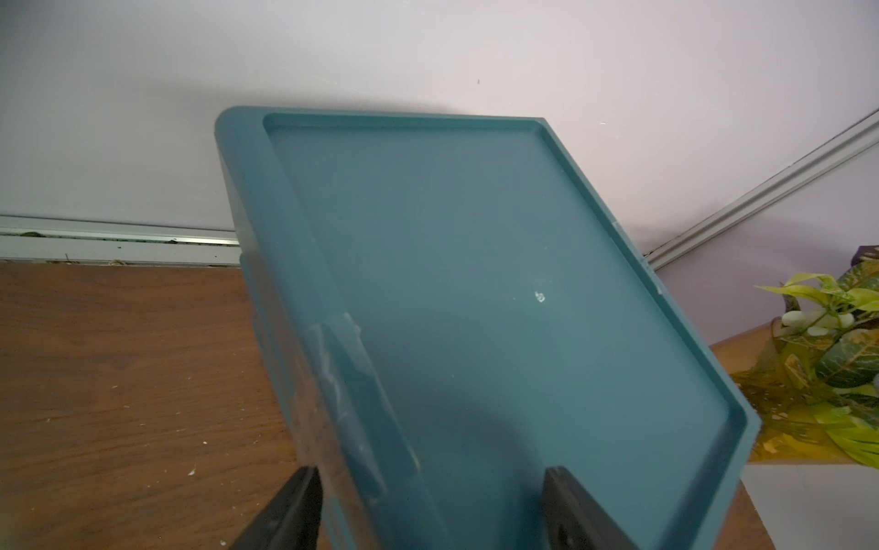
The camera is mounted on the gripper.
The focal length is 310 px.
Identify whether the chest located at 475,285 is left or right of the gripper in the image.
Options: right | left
right
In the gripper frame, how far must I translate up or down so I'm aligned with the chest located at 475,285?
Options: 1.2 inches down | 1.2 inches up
1.2 inches up
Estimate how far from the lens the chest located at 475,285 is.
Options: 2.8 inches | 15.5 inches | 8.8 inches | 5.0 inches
5.0 inches
